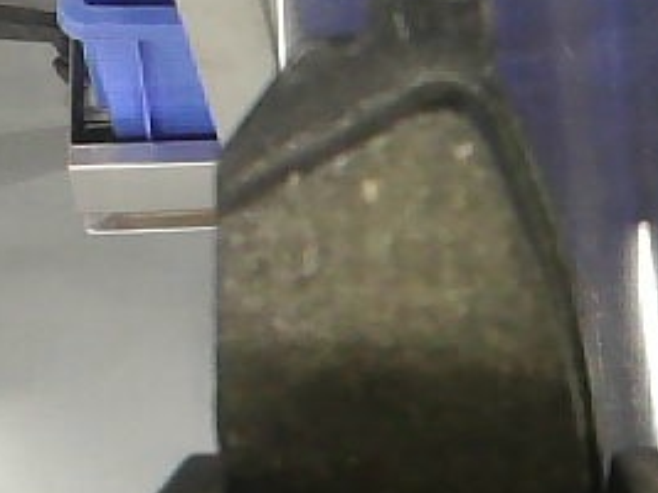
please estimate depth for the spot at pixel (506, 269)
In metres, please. It's roughly 0.106 m from the lens.
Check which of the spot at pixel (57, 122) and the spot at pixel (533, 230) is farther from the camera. I'd go with the spot at pixel (57, 122).
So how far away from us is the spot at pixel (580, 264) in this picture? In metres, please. Approximately 0.383 m.
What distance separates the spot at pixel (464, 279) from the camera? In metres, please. Estimated at 0.106 m.
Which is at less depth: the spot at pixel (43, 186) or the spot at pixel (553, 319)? Going with the spot at pixel (553, 319).
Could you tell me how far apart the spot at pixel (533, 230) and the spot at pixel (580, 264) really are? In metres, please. Roughly 0.284 m in a straight line.
